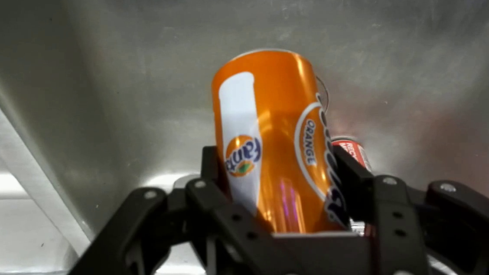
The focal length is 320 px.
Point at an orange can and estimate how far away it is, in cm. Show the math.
Pixel: (272, 106)
Opposite edges: (219, 158), (329, 133)
Size in pixels = sqrt((329 - 219)^2 + (158 - 133)^2) = 113 px
Physical size ≈ 5.2 cm
Distance = focal length * physical size / size in pixels = 320 * 5.2 / 113 = 14.7 cm
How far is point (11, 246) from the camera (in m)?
0.38
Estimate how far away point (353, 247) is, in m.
0.09
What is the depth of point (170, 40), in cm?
27.7
